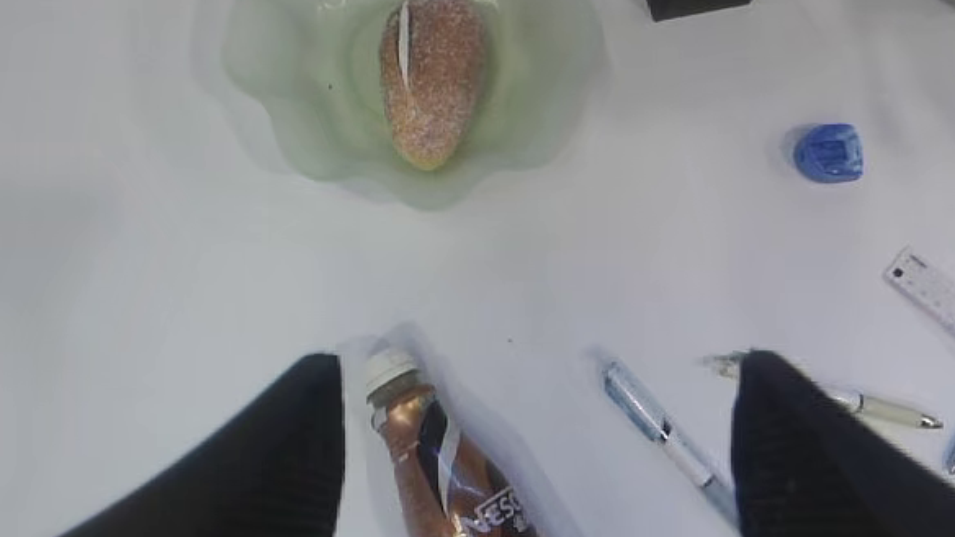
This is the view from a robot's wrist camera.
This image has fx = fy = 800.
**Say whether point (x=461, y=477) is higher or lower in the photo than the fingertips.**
In the photo, point (x=461, y=477) appears lower than the fingertips.

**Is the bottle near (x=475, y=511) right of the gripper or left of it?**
I'm going with left.

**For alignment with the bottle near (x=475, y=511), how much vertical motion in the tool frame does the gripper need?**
That's 21.3 cm down, gripper frame.

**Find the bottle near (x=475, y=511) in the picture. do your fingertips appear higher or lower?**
The fingertips are higher in the picture.

